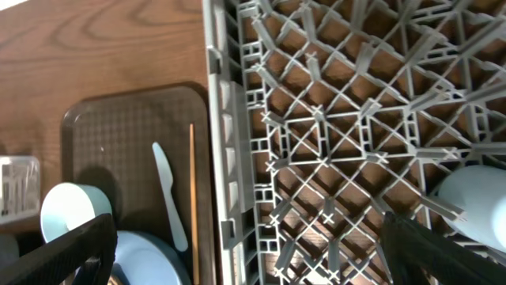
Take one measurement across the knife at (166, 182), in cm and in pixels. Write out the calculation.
Actual size ≈ 16.9 cm
Edge pixels: (158, 143), (182, 251)
Apparent size = √((182 - 158)² + (251 - 143)²) = 111 px
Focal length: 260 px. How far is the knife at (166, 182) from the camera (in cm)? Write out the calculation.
Depth = focal length · actual size / apparent size = 260 · 16.9 / 111 = 39.6 cm
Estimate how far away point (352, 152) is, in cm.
31.6
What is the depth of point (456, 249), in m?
0.064
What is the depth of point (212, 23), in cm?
28.9
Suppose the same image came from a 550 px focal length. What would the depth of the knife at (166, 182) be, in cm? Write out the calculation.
Depth = focal length · actual size / apparent size = 550 · 16.9 / 111 = 83.7 cm
